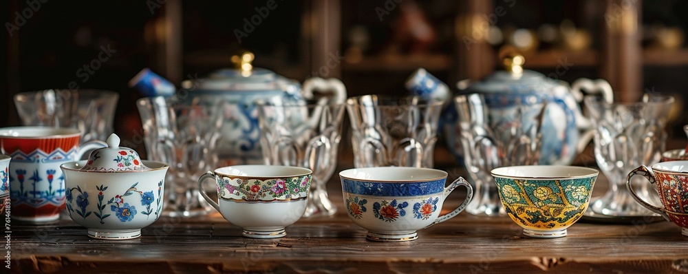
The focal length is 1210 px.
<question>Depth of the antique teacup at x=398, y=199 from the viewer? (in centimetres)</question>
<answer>103.3</answer>
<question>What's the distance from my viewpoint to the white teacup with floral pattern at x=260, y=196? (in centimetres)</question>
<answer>104.6</answer>
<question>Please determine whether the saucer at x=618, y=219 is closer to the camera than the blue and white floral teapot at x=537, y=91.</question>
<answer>Yes</answer>
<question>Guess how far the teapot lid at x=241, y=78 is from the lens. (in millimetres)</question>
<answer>1340</answer>
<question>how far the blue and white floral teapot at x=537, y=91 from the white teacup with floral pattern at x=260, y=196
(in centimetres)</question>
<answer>41.9</answer>
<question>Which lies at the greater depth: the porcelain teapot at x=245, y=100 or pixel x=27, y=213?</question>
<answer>porcelain teapot at x=245, y=100</answer>
